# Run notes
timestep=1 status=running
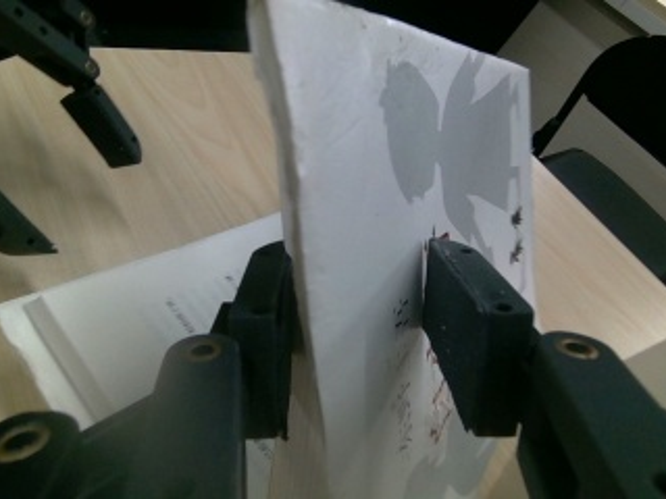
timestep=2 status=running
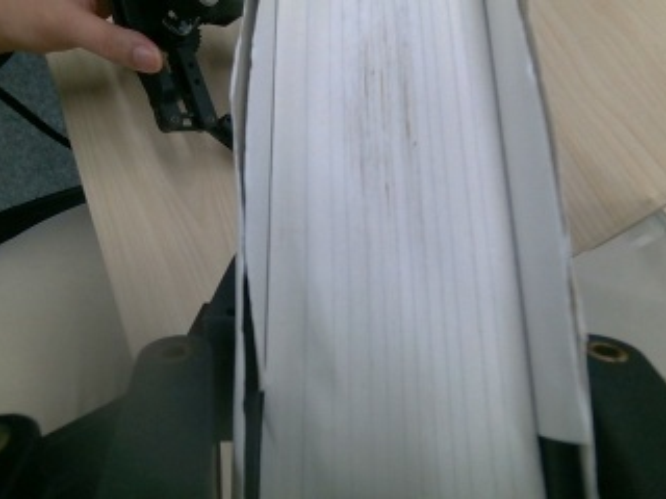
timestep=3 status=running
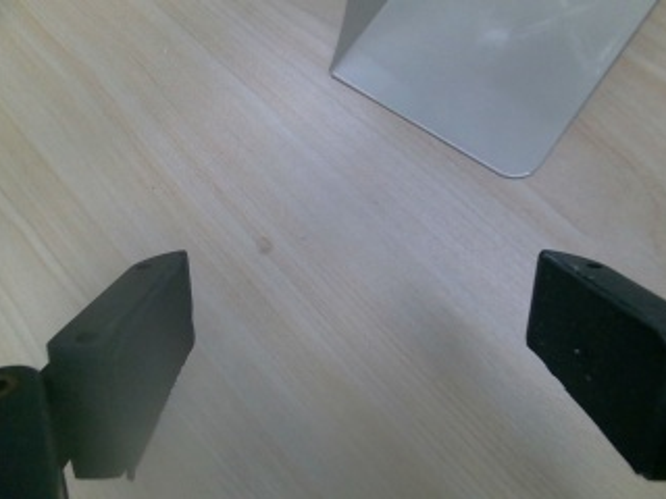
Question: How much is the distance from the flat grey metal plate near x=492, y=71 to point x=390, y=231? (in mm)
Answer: roughly 72 mm

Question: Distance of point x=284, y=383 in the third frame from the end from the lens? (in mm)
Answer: Point x=284, y=383 in the third frame from the end sits about 78 mm away.

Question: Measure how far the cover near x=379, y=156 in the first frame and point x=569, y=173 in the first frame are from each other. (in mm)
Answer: It comes to 1092 mm.

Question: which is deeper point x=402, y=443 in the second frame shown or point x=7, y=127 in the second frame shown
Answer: Point x=7, y=127 in the second frame shown is farther.

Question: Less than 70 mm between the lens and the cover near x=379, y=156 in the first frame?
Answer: no

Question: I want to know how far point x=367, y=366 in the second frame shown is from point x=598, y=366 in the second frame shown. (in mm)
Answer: Straight line: 36 mm.

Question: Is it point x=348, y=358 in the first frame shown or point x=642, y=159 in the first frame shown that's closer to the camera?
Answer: Point x=348, y=358 in the first frame shown is closer to the camera.

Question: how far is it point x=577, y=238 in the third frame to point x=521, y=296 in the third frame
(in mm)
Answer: 27 mm or so.

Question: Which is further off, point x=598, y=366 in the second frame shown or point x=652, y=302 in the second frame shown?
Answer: Point x=652, y=302 in the second frame shown is deeper.

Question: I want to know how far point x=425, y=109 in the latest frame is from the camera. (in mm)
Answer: That's 170 mm.

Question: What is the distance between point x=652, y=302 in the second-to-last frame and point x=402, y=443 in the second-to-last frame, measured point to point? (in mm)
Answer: Best guess: 282 mm.

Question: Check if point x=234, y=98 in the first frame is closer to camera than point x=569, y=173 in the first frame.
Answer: yes

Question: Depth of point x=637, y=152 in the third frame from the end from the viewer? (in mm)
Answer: It's 1405 mm away.

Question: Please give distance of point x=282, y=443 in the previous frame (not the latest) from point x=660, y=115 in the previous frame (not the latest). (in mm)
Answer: Somewhere around 367 mm.

